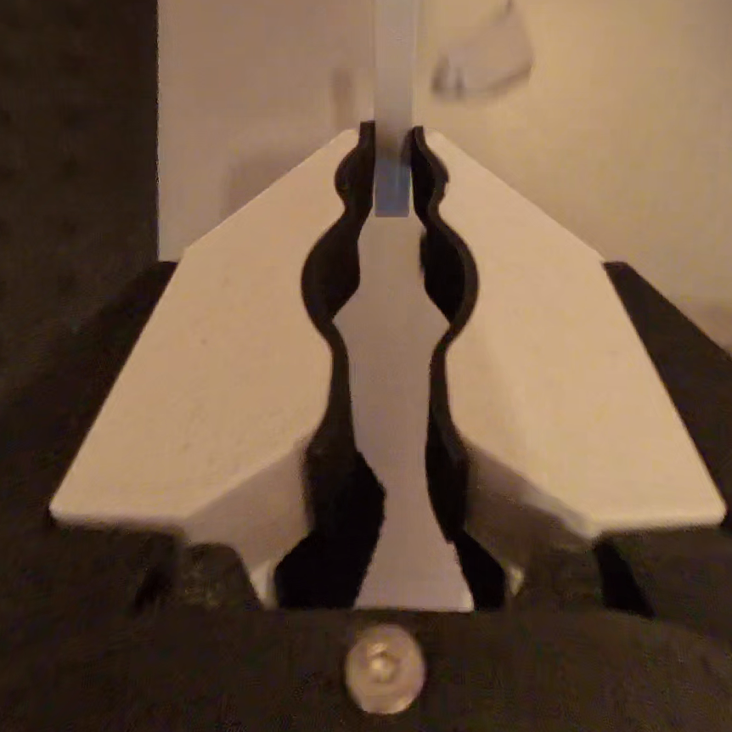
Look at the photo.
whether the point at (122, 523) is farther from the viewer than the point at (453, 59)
Nope.
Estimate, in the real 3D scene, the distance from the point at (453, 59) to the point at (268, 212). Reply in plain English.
The segment joining the point at (453, 59) and the point at (268, 212) has a length of 17.8 cm.
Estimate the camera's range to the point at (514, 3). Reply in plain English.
The depth of the point at (514, 3) is 25.3 cm.
